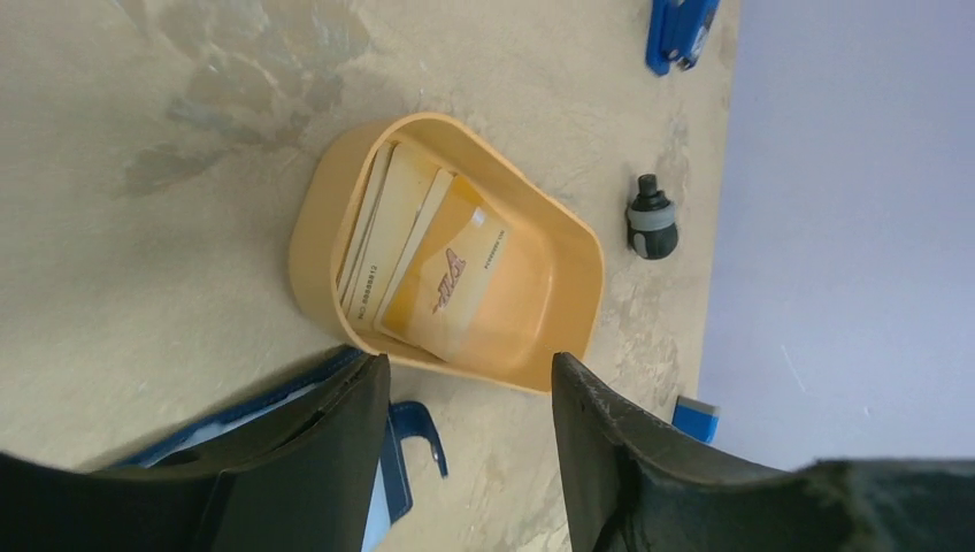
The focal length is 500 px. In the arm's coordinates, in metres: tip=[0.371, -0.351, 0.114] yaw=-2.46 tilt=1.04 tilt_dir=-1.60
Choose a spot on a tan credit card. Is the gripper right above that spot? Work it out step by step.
Tan credit card: pixel (431, 305)
Going straight down, the gripper lands at: (330, 326)
Error right in the image ≈ 0.061 m
Error up in the image ≈ -0.001 m
Image right, in the arm's axes = (cos(yaw), sin(yaw)) = (cos(-2.46), sin(-2.46)) = (-0.777, -0.630)
Image up, in the arm's axes = (-sin(yaw), cos(yaw)) = (0.630, -0.777)
Move = error right × image right + error up × image up = 0.061 × (-0.777, -0.630) + (-0.001) × (0.630, -0.777) = (-0.048, -0.038) m
New position = tip + move = (0.371, -0.351) + (-0.048, -0.038) = (0.323, -0.389) m
Distance to move = √((-0.048)² + (-0.038)²) = 0.061 m
Lined up (within 0.02 m)? 0.061 ≥ 0.02, so no
